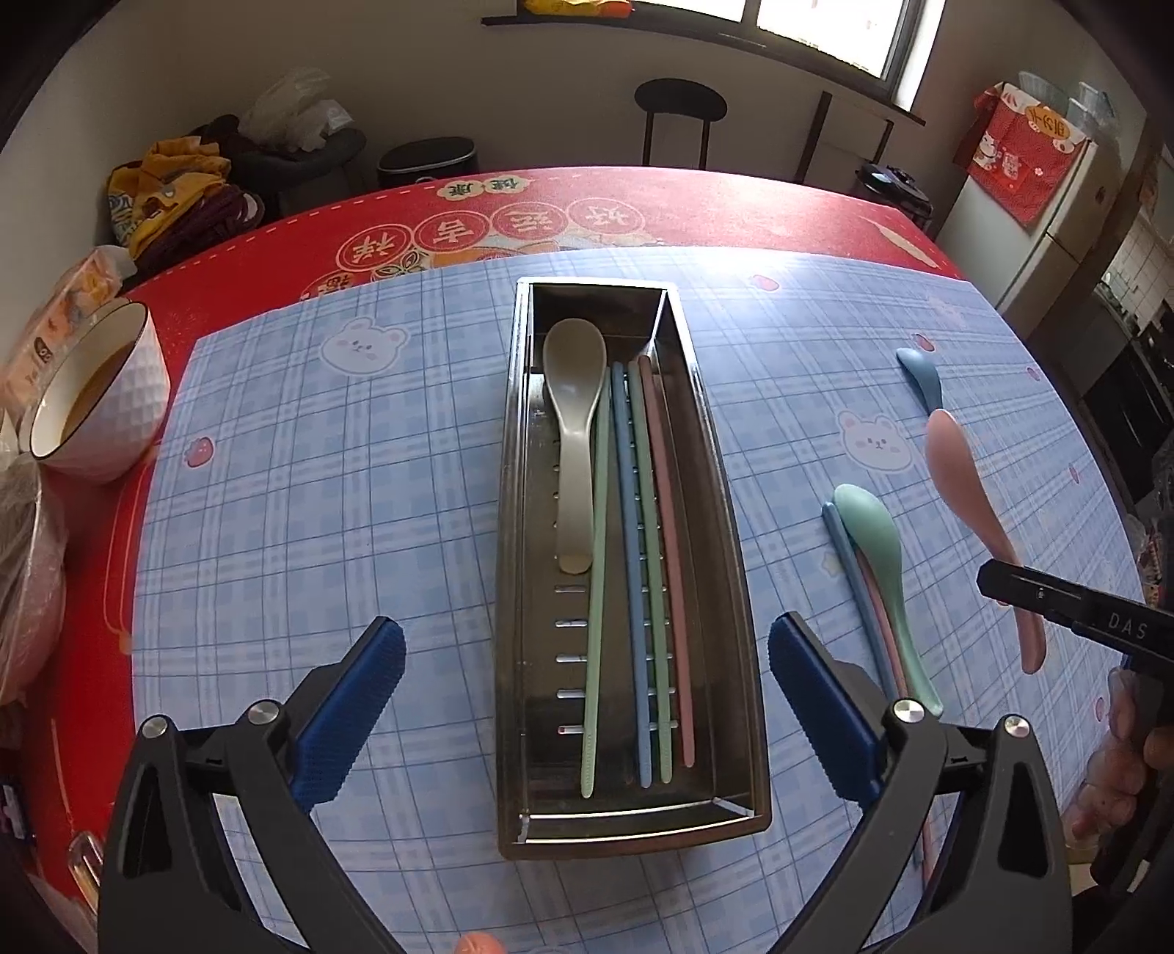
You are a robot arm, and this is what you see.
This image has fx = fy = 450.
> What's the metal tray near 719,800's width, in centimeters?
9.5
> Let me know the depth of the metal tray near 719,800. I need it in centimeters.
15.2
